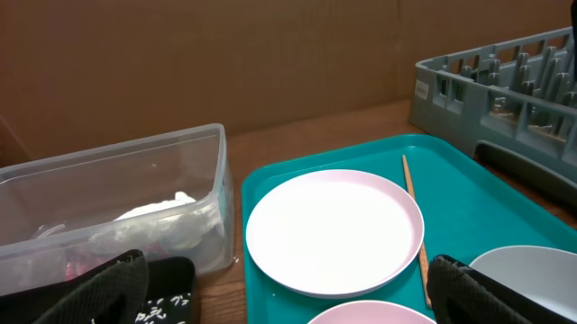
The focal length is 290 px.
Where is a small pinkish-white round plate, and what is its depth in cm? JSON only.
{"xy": [335, 228], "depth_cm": 32.9}
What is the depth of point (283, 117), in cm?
61.5
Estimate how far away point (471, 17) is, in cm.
56.8
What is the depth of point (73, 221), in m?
0.426
